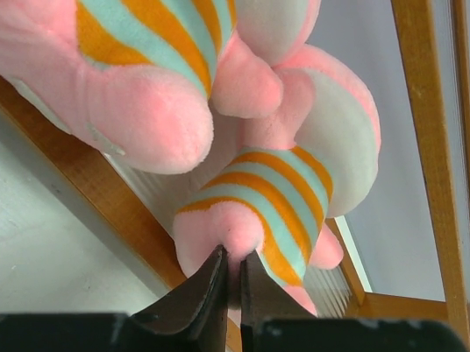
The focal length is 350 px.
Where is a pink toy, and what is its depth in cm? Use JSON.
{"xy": [120, 72], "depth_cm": 9.9}
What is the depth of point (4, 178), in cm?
14.9
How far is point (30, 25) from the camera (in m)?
0.089
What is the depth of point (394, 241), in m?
0.519
